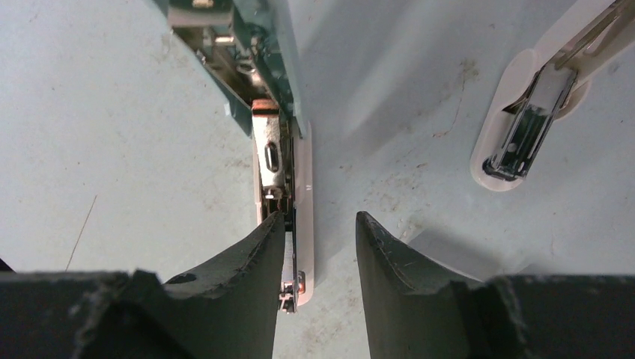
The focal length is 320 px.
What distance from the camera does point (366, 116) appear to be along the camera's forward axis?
0.167 meters

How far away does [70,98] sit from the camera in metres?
0.172

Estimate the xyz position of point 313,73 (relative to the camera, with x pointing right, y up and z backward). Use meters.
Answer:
(-0.004, 0.054, -0.165)

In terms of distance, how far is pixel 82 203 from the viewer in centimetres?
18.2

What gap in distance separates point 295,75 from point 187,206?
11.3 cm

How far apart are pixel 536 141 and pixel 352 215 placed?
0.312 ft

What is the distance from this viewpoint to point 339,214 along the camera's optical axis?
6.95 inches

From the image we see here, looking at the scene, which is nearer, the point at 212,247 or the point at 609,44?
the point at 609,44

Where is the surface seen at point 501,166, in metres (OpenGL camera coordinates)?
(0.087, 0.007, -0.154)

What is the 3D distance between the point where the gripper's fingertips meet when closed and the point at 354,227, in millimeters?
35

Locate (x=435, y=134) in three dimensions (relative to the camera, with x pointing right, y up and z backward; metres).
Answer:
(0.060, 0.024, -0.167)

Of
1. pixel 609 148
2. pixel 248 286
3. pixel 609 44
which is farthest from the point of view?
pixel 609 148

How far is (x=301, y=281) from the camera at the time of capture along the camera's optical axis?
17.4 centimetres

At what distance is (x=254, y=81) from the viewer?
103mm

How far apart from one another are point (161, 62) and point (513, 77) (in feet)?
0.573

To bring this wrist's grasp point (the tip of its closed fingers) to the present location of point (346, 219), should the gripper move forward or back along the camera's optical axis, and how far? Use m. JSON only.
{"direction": "forward", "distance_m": 0.028}

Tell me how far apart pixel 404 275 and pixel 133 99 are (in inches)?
6.54

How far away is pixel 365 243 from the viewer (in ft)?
0.356

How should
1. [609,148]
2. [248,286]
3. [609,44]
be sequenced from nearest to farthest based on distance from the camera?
[248,286] → [609,44] → [609,148]

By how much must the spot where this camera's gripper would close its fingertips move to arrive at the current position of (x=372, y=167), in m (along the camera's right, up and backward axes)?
(0.029, 0.024, -0.022)

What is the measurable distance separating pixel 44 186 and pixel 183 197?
8.1 cm

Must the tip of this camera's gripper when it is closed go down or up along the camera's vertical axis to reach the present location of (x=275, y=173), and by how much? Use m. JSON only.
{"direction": "up", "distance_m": 0.021}

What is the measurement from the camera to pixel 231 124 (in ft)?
0.560

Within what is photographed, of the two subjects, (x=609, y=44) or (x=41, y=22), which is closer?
(x=609, y=44)

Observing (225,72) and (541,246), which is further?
(541,246)

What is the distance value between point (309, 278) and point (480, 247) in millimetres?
95

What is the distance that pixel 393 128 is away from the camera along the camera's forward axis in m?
0.168
